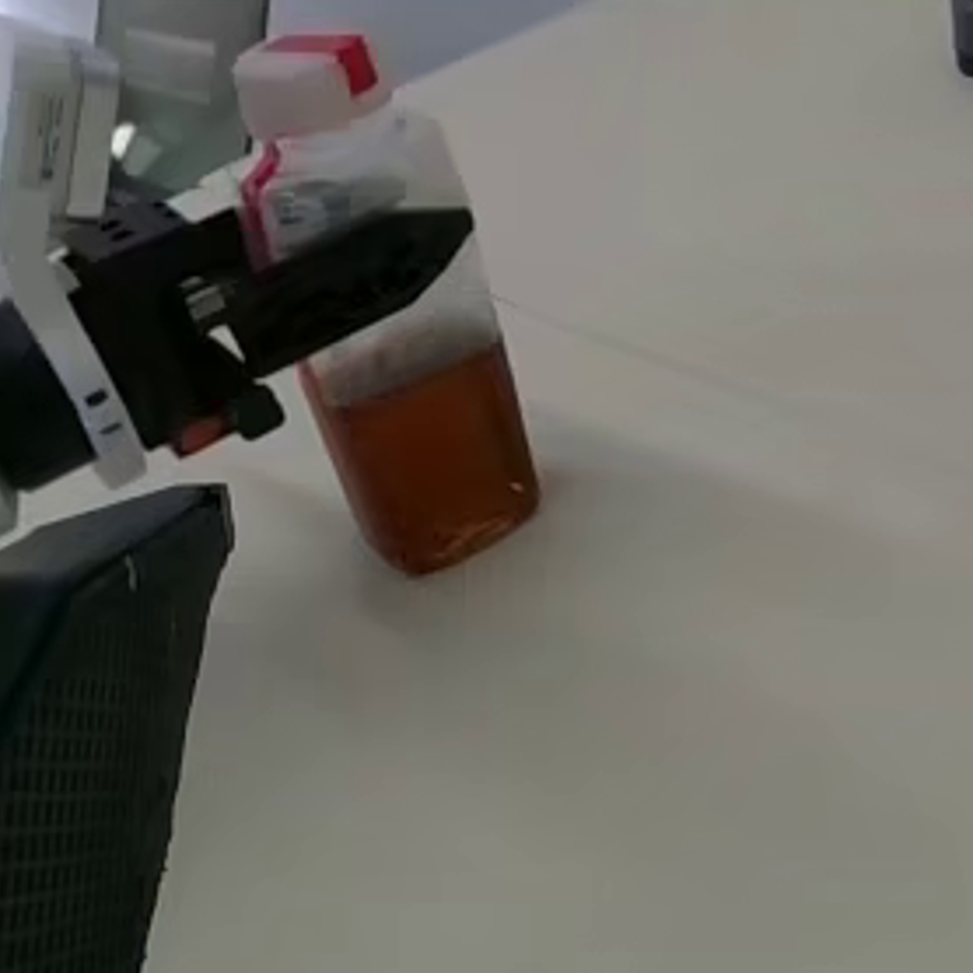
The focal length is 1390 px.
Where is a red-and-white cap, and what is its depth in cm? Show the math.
Pixel: (306, 85)
Edges: (238, 100), (377, 65)
Size in pixels = sqrt((377 - 238)^2 + (100 - 65)^2) = 143 px
Actual size: about 4.0 cm
Depth = focal length * actual size / size in pixels = 1390 * 4.0 / 143 = 38.9 cm
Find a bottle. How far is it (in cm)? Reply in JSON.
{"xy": [414, 397], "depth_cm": 40.8}
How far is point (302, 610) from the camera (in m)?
0.428
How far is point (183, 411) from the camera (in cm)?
36.5
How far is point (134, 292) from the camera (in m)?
0.350
